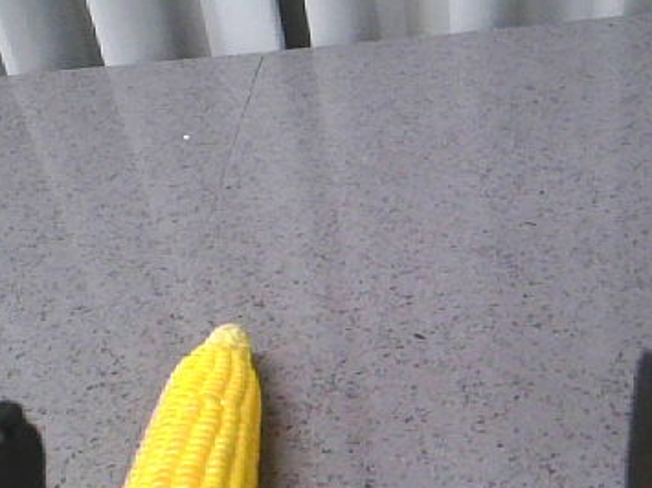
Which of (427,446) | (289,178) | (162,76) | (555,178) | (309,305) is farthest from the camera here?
(162,76)

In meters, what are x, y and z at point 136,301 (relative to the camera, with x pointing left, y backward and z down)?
(0.100, -0.479, 0.030)

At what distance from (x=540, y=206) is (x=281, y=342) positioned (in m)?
0.169

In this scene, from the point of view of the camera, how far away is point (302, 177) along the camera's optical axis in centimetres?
56.1

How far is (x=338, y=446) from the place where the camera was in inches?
14.94

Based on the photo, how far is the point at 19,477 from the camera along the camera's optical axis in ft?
0.354

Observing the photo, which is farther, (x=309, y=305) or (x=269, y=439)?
(x=309, y=305)

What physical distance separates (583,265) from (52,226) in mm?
312

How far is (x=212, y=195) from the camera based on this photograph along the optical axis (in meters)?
0.557

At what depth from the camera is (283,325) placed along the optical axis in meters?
0.447

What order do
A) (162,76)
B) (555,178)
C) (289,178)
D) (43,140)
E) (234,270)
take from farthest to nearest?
(162,76), (43,140), (289,178), (555,178), (234,270)

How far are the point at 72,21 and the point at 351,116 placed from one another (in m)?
0.289

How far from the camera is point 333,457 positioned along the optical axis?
374 mm

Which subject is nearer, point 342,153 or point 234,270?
point 234,270

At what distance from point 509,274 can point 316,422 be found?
0.432ft

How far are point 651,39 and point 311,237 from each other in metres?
0.320

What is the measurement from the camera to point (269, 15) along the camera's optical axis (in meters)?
0.725

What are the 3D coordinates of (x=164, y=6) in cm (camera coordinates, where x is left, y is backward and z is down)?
(13.4, -74.5, -19.7)

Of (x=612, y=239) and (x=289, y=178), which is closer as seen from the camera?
(x=612, y=239)

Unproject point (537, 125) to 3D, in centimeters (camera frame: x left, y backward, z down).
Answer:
(-13.5, -57.6, -7.6)

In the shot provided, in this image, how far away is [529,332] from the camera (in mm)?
420

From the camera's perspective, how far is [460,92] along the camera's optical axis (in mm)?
626

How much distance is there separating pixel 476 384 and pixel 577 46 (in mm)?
356
